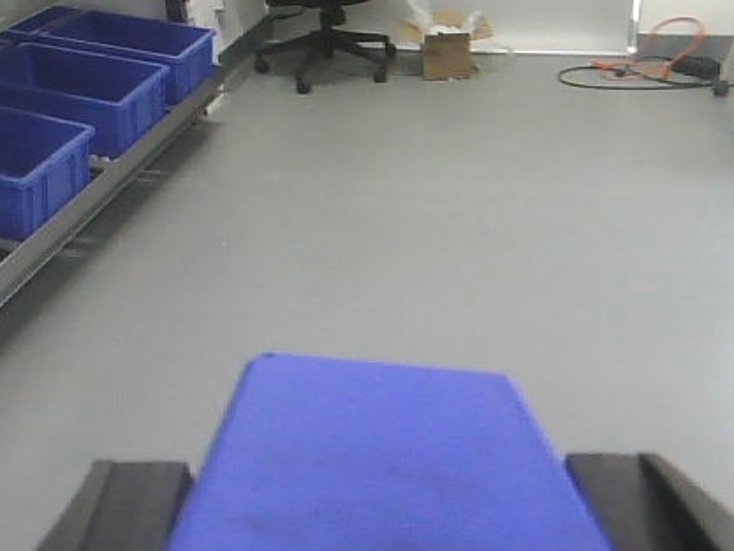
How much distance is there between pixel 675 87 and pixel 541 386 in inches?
79.05

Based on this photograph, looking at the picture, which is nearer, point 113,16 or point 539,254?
point 539,254

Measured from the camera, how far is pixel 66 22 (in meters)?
2.87

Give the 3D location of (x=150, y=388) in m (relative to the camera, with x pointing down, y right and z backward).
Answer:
(0.244, -0.469, -1.894)

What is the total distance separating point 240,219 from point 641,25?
2.04m

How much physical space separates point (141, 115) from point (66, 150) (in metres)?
0.46

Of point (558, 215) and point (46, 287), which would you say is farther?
point (558, 215)

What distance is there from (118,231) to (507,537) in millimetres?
2581

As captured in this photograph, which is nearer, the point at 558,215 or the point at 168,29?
the point at 558,215

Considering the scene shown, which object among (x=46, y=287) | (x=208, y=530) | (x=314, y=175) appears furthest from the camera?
(x=314, y=175)

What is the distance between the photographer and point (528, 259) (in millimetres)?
2301

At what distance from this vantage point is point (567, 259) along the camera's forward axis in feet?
7.51

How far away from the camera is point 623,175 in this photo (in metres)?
2.72

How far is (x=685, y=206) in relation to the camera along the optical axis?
251.1 centimetres

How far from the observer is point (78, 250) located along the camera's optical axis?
8.052 feet

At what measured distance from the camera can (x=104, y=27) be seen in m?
2.94

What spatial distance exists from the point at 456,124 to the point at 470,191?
0.58 metres

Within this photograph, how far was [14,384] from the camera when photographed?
6.315 ft

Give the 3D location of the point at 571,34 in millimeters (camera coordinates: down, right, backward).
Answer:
(-1048, 885, -3791)

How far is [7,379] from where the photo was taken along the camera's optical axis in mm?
1945

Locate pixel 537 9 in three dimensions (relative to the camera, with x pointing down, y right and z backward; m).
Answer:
(-1.151, 0.737, -3.778)

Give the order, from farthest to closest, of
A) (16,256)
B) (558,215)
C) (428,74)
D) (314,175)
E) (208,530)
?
1. (428,74)
2. (314,175)
3. (558,215)
4. (16,256)
5. (208,530)

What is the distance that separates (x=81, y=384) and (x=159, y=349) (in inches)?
7.50
